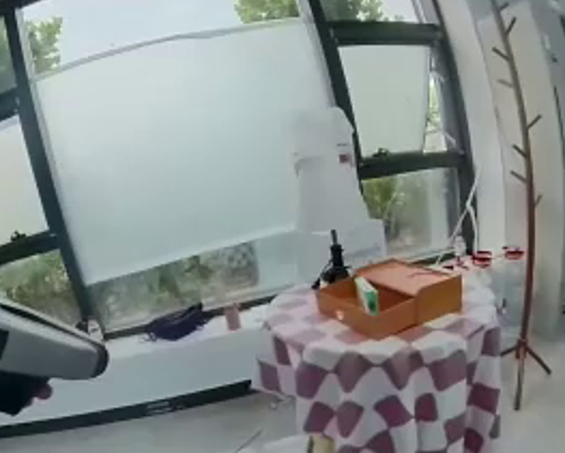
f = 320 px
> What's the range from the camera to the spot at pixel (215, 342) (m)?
1.54
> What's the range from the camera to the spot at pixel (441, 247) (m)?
2.47
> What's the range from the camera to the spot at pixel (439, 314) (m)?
0.72
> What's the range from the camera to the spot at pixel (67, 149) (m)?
1.57
